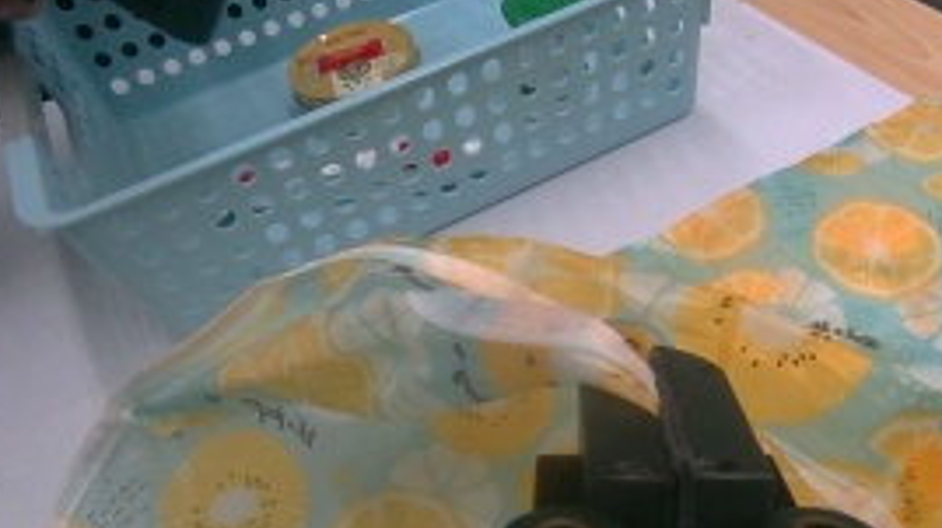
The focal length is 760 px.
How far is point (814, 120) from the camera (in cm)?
36.9
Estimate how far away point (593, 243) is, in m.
0.335
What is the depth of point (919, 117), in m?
0.343
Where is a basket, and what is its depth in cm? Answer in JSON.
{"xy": [204, 187], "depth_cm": 27.3}
